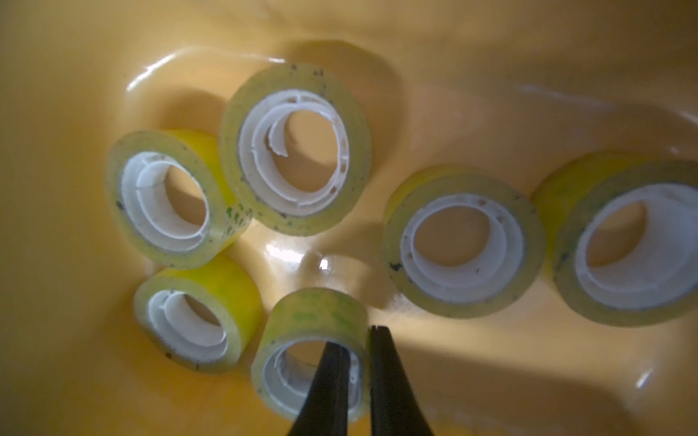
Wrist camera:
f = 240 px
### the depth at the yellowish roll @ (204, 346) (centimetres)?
10.5 cm

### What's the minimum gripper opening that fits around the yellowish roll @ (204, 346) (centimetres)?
4.6 cm

